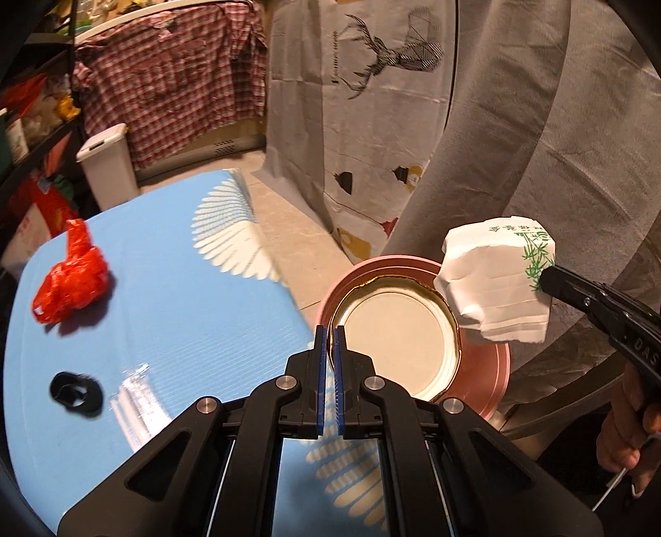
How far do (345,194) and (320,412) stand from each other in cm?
57.2

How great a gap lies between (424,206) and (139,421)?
0.42 m

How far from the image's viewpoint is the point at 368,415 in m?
0.07

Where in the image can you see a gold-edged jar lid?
[398,345]

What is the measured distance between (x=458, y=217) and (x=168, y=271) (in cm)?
38.6

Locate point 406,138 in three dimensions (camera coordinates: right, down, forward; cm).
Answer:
(13.3, -23.1, 39.3)

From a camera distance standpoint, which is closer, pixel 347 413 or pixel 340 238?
pixel 347 413

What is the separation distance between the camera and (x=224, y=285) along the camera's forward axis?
24.1 cm

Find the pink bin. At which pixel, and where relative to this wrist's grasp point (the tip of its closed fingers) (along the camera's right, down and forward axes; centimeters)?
(489, 377), offset (20.3, 10.4, 12.8)

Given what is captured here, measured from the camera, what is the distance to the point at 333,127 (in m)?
0.51

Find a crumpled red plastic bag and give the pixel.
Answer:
(70, 280)

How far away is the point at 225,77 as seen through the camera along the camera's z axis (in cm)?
74.8

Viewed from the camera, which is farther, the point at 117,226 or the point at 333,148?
the point at 333,148

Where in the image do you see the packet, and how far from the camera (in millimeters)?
[493,284], 152 millimeters

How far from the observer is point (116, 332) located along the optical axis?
184 millimetres

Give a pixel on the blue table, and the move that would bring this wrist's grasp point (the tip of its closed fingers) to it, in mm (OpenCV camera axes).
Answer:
(185, 314), offset (-140, 9, 83)

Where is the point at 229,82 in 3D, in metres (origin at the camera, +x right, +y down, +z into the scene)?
(-0.417, -0.763, 0.770)

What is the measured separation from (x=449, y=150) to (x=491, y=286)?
21.8 centimetres

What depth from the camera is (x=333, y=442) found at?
6.17 inches

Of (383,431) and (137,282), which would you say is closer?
(383,431)

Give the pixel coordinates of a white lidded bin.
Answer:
(109,165)

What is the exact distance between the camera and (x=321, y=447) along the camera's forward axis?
15.4 centimetres

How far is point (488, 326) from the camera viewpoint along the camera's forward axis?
0.16 metres
